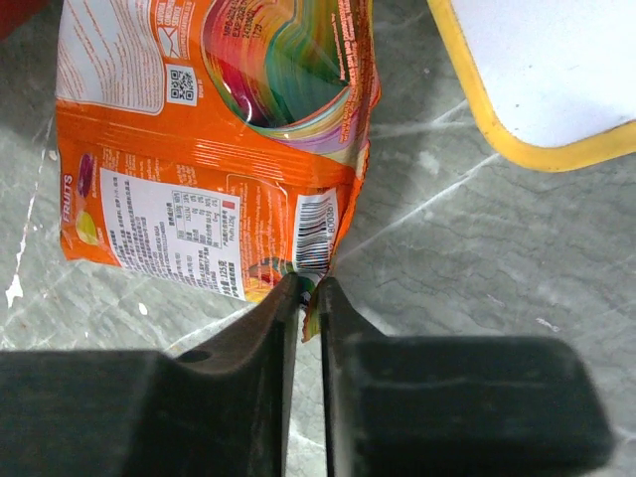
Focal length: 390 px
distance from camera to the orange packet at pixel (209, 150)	5 in
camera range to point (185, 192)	5 in
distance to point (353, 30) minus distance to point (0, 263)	-7 in
